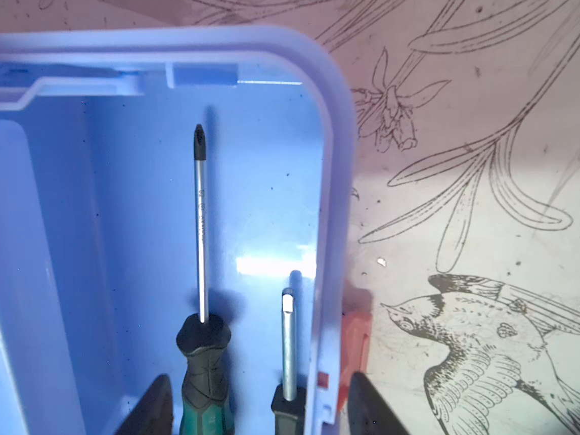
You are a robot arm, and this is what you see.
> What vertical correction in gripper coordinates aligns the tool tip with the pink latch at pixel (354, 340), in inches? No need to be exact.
2 in down
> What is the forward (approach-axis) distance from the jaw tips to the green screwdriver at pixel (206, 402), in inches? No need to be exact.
Approximately 2 in
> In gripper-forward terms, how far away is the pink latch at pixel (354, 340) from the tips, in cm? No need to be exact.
Approximately 6 cm
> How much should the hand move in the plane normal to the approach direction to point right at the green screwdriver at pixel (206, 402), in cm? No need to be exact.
3 cm to the left and 9 cm down
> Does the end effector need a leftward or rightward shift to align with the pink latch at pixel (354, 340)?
Right
